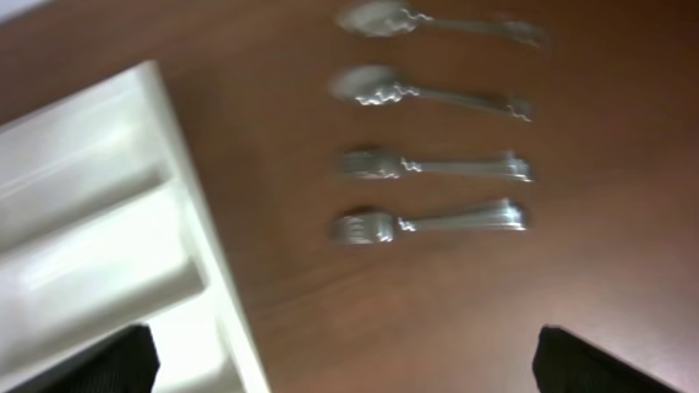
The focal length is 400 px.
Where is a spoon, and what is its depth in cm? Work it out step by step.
Location: (370, 85)
Endpoints: (332, 81), (524, 100)
Apparent span = √((524 - 332)² + (100 - 81)²) = 193 px
Physical span ≈ 18.9 cm
Distance = focal length × physical span / apparent span = 400 × 18.9 / 193 = 39.2 cm
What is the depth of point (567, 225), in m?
0.36
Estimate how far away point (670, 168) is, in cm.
36.4
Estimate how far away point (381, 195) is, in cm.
38.2
